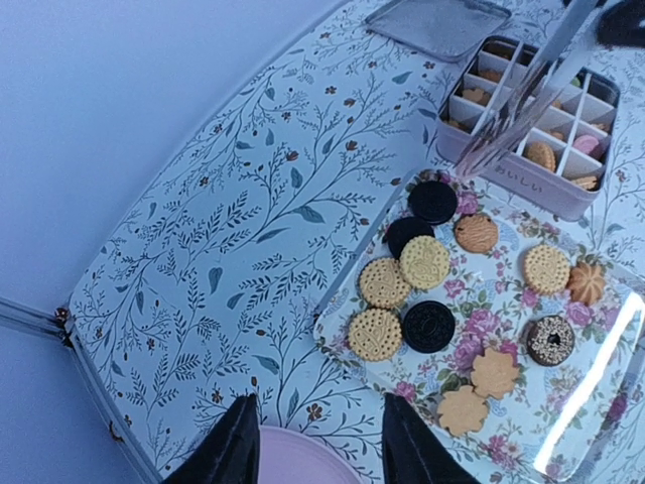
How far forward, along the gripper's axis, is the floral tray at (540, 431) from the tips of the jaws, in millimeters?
67 millimeters
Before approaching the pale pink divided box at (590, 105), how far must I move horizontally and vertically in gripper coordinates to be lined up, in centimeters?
29.5 centimeters right and 9.9 centimeters up
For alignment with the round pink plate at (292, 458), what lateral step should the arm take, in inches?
1.0 inches left
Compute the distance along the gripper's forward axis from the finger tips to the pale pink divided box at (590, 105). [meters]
0.251 meters
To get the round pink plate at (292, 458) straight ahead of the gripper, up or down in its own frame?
down
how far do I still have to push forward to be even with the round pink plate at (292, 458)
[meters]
0.095 meters
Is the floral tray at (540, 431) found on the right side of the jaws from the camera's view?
yes
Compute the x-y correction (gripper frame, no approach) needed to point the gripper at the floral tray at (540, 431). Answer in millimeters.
190 millimeters right and 159 millimeters down
